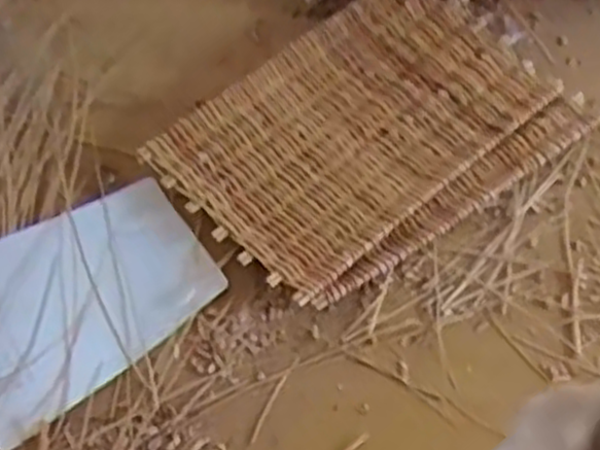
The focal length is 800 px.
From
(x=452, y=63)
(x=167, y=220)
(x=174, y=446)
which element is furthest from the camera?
(x=452, y=63)

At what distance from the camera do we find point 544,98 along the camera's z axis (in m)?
1.196

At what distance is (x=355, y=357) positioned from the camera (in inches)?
39.86

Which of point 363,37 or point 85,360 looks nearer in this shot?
point 85,360

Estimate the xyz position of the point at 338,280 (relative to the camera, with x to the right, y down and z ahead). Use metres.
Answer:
(0.049, 0.071, 1.028)

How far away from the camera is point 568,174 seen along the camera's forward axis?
1.162m

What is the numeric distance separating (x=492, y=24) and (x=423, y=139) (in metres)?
0.259

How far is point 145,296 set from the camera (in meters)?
1.047

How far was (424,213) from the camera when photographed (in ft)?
3.611

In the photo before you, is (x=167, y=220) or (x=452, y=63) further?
(x=452, y=63)

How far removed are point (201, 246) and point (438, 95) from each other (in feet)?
1.378

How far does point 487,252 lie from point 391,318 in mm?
171

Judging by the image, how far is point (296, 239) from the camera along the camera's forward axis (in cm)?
106.5

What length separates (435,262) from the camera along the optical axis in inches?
42.68

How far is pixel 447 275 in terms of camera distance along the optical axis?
1080mm

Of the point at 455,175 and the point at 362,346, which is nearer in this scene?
the point at 362,346

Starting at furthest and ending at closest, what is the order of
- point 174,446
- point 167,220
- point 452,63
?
point 452,63 → point 167,220 → point 174,446

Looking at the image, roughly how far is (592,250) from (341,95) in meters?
0.413

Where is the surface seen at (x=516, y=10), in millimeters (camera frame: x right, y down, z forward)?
(349, -346, 1330)

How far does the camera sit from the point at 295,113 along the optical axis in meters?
1.160

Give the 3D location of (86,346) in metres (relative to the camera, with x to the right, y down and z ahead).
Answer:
(-0.266, 0.152, 0.985)

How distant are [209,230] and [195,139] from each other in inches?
5.69

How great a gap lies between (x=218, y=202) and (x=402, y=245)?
10.04 inches
